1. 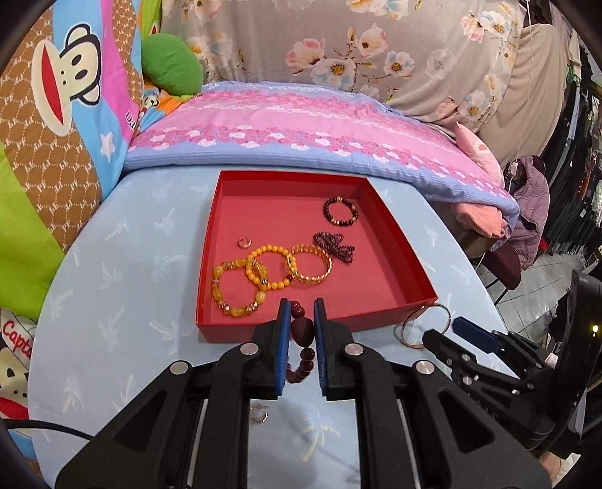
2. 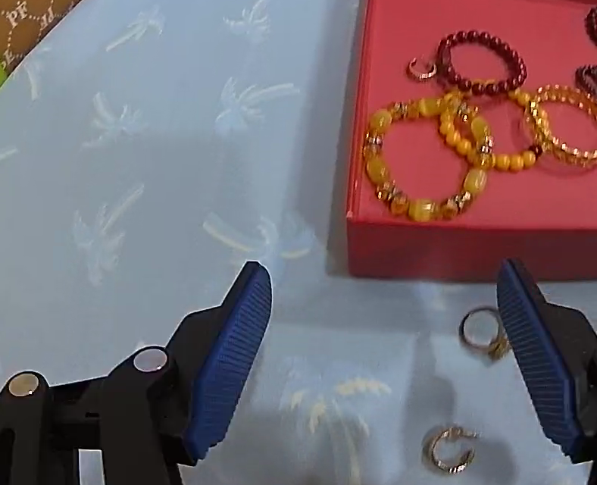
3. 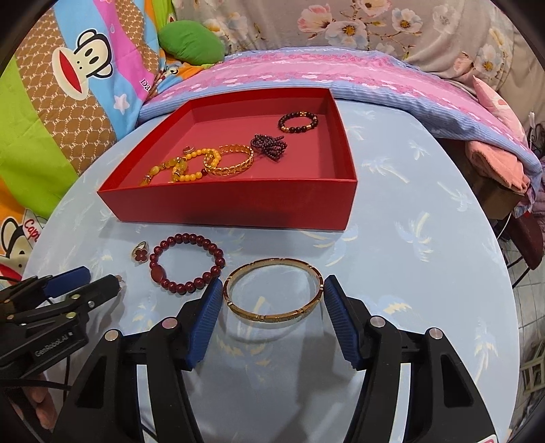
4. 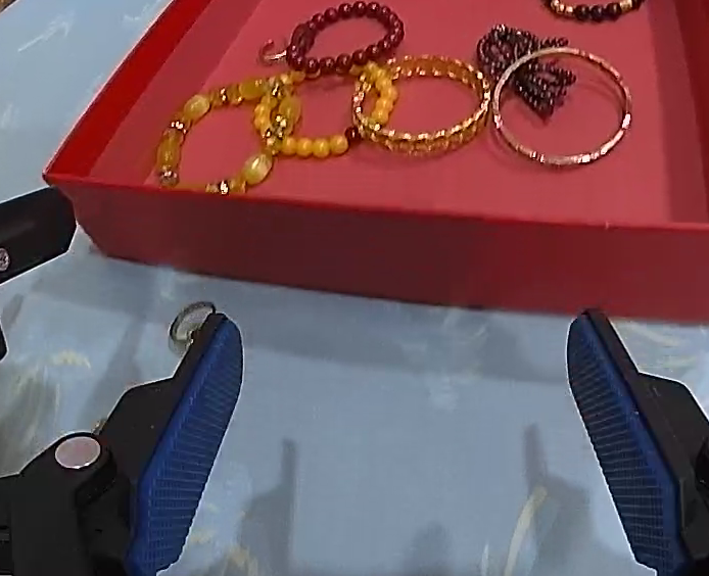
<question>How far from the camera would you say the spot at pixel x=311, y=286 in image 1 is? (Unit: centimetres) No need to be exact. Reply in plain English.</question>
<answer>The distance between the lens and the spot at pixel x=311, y=286 in image 1 is 26 centimeters.</answer>
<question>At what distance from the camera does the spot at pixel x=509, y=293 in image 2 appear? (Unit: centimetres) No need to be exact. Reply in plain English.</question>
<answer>From the lens, the spot at pixel x=509, y=293 in image 2 is about 10 centimeters away.</answer>
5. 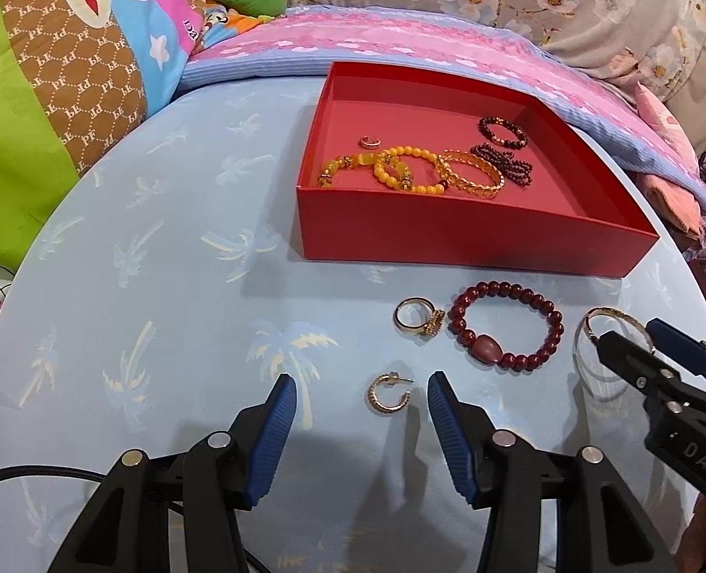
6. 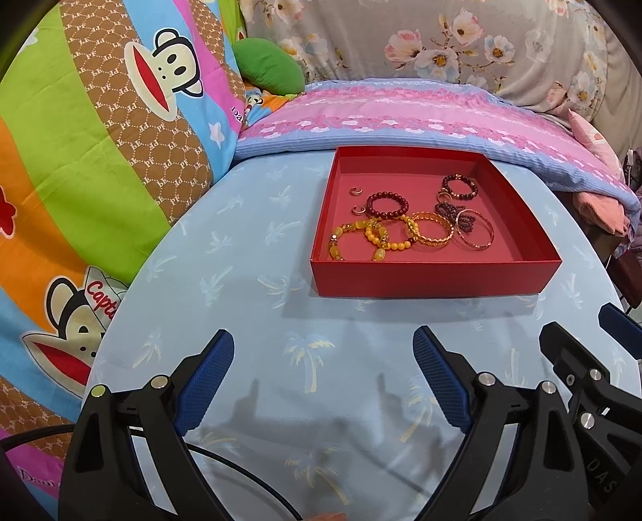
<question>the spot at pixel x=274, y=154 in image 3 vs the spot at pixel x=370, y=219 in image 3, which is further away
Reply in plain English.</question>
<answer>Measured from the camera, the farther of the spot at pixel x=274, y=154 in image 3 and the spot at pixel x=370, y=219 in image 3 is the spot at pixel x=274, y=154 in image 3.</answer>
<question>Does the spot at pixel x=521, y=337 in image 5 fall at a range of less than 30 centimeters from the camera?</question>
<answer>Yes</answer>
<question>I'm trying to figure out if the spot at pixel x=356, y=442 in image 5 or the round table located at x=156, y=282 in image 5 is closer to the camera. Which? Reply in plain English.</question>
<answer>Of the spot at pixel x=356, y=442 in image 5 and the round table located at x=156, y=282 in image 5, the camera is closer to the spot at pixel x=356, y=442 in image 5.</answer>
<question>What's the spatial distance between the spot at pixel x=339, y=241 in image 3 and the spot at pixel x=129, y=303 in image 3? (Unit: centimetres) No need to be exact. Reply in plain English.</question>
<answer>A straight line from the spot at pixel x=339, y=241 in image 3 to the spot at pixel x=129, y=303 in image 3 would be 18 centimeters long.</answer>
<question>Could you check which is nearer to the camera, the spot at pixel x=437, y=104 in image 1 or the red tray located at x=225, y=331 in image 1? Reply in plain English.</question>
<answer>Of the spot at pixel x=437, y=104 in image 1 and the red tray located at x=225, y=331 in image 1, the shallower in depth is the red tray located at x=225, y=331 in image 1.</answer>
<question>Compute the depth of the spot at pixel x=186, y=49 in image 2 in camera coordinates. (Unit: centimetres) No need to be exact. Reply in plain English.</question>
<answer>The spot at pixel x=186, y=49 in image 2 appears at a camera distance of 28 centimeters.</answer>
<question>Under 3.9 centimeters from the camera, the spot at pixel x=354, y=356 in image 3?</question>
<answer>No</answer>
